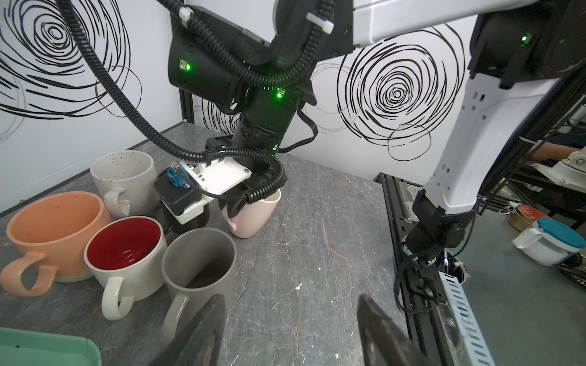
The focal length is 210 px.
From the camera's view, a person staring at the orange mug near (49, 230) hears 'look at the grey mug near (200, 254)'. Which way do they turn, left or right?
Right.
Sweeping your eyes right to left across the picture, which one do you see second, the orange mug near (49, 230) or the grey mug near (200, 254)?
The orange mug.
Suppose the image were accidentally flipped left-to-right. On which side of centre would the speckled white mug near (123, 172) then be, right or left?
Right.
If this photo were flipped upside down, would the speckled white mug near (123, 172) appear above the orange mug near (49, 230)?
No.
